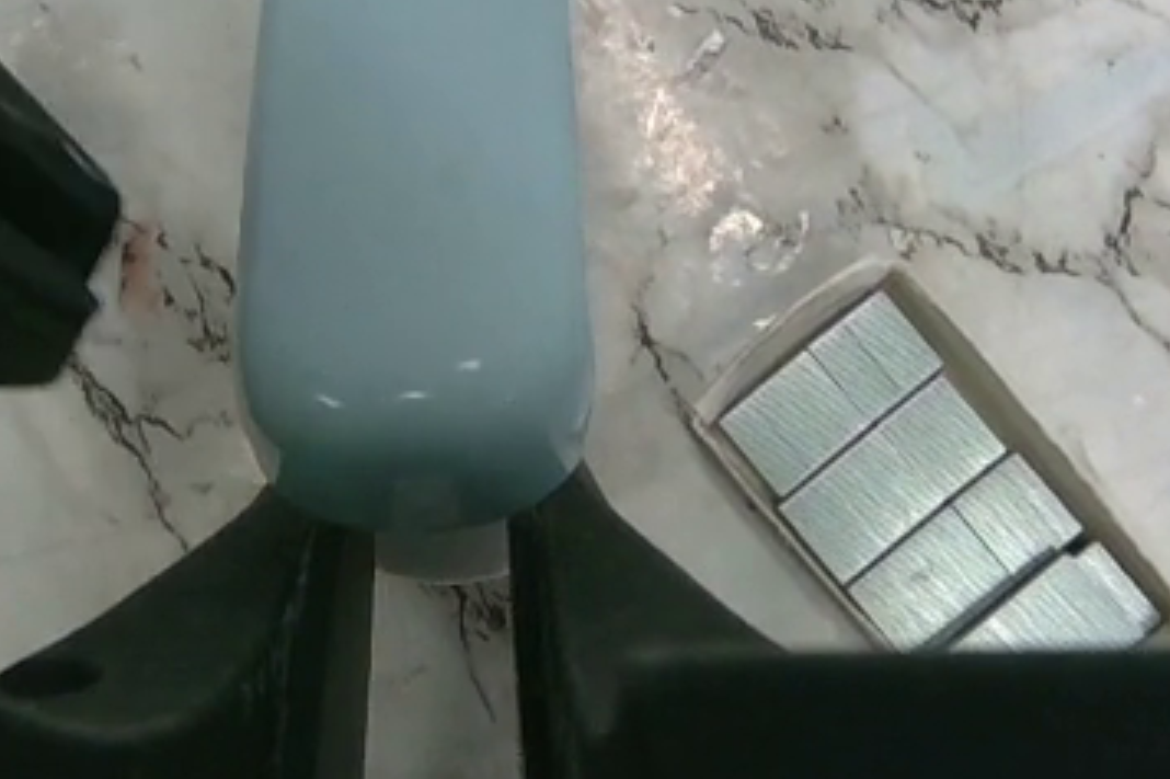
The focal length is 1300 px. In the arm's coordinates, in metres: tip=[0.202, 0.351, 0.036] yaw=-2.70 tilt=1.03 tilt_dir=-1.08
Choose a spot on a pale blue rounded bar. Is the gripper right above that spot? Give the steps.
Pale blue rounded bar: at (412, 350)
Spot straight below the gripper: (445, 437)
Gap right in the image ~ 0.005 m, after correcting for the viewing angle (in raw pixels, the point is left of the landing spot)
Gap up in the image ~ 0.005 m
Image right, in the arm's axes = (cos(yaw), sin(yaw)) = (cos(-2.70), sin(-2.70)) = (-0.904, -0.427)
Image up, in the arm's axes = (-sin(yaw), cos(yaw)) = (0.427, -0.904)
Move = gap right * image right + gap up * image up = 0.005 * (-0.904, -0.427) + 0.005 * (0.427, -0.904) = (-0.002, -0.007) m
Goal = tip + move = (0.202, 0.351) + (-0.002, -0.007) = (0.200, 0.344) m
Distance to move = sqrt((-0.002)**2 + (-0.007)**2) = 0.007 m
Lined up (within 0.02 m)? 0.007 < 0.02, so yes
